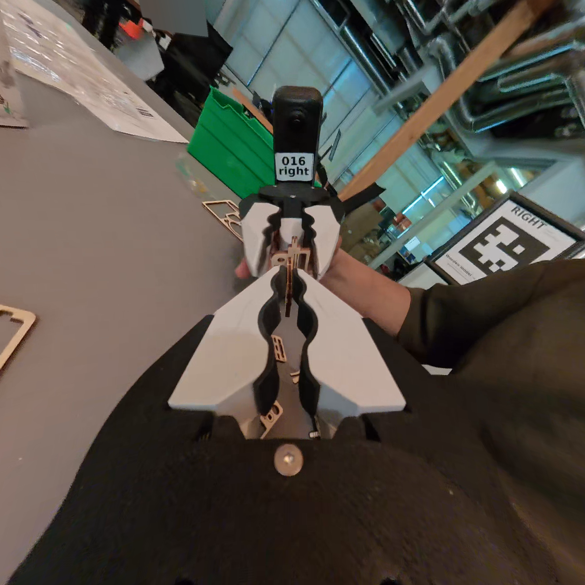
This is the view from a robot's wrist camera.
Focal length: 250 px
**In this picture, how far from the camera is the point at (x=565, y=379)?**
216 millimeters or so.

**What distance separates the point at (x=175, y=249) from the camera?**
Somewhere near 229 millimeters.

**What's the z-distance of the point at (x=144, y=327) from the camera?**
158 millimeters.

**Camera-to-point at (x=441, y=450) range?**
I'd estimate 55 millimeters.

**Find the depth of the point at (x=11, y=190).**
I'd estimate 155 millimeters.

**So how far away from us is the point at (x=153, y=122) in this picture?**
About 393 millimeters from the camera.

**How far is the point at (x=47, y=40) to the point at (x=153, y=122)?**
~137 millimeters

